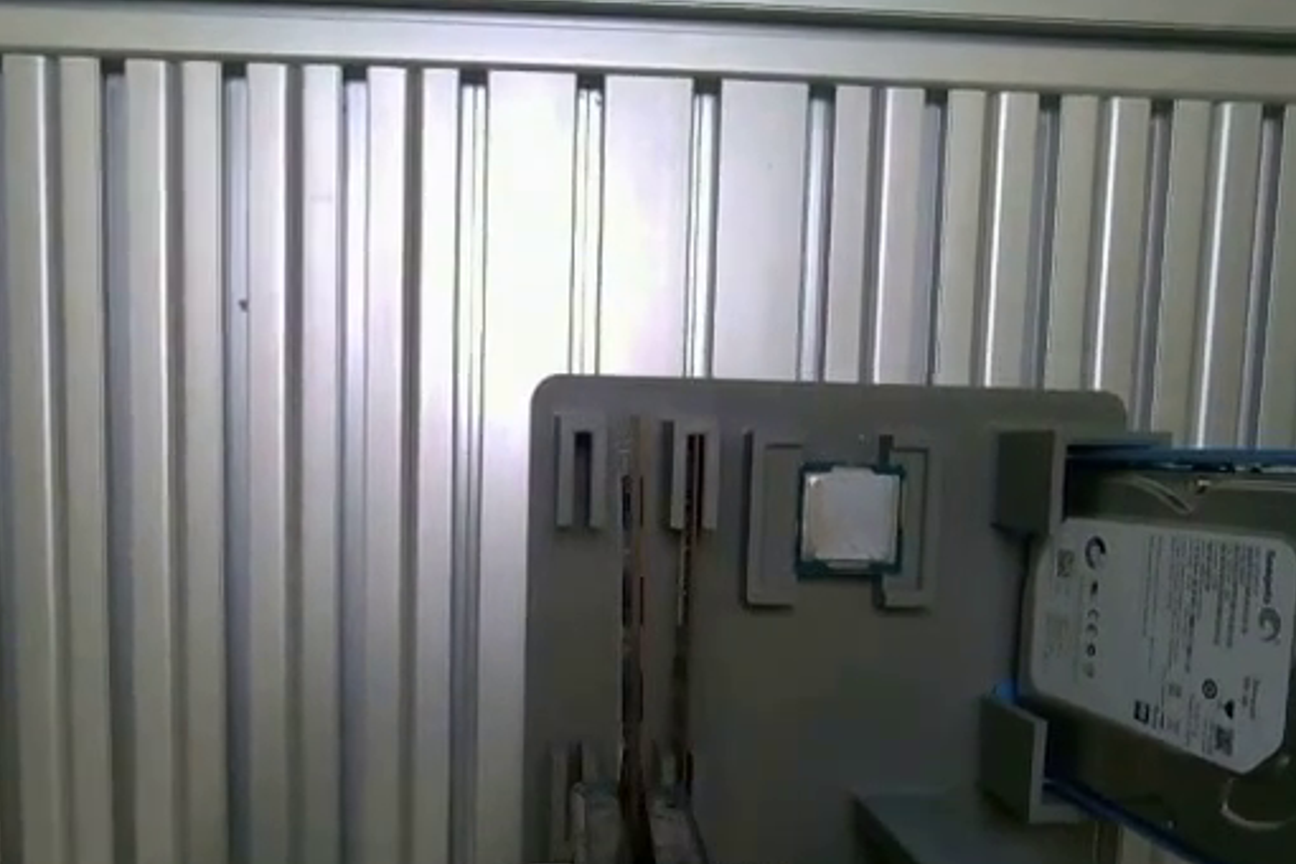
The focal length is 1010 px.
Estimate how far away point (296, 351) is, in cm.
33.8
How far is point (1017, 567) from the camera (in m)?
0.34
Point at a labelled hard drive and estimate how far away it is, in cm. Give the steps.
Position in the image: (1195, 606)
Edges: (1193, 471), (1193, 852)
Size in pixels = 852 - 471 = 381 px
Real size ≈ 9.9 cm
Depth = focal length × real size / size in pixels = 1010 × 9.9 / 381 = 26.2 cm
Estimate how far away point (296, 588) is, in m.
0.35
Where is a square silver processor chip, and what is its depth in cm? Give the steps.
Position in the image: (850, 499)
Edges: (850, 466), (850, 573)
Size in pixels = 573 - 466 = 107 px
Real size ≈ 3.5 cm
Depth = focal length × real size / size in pixels = 1010 × 3.5 / 107 = 33.0 cm
